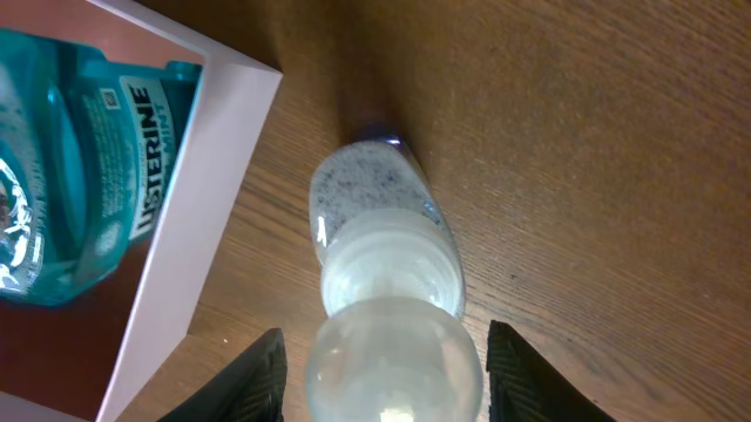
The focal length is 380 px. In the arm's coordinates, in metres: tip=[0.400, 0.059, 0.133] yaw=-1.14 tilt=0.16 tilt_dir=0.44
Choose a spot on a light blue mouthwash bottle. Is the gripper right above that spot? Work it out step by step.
Light blue mouthwash bottle: at (95, 113)
Going straight down, the gripper lands at: (373, 205)
Gap right in the image: about -0.077 m
Gap up in the image: about 0.057 m
Image right, in the arm's axes = (cos(yaw), sin(yaw)) = (cos(-1.14), sin(-1.14)) = (0.418, -0.909)
Image up, in the arm's axes = (-sin(yaw), cos(yaw)) = (0.909, 0.418)
Move = gap right * image right + gap up * image up = -0.077 * (0.418, -0.909) + 0.057 * (0.909, 0.418) = (0.020, 0.094) m
New position = tip + move = (0.400, 0.059) + (0.020, 0.094) = (0.420, 0.153) m
Distance to move = sqrt(0.020^2 + 0.094^2) = 0.096 m
Lined up (within 0.02 m)? 0.096 >= 0.02, so no
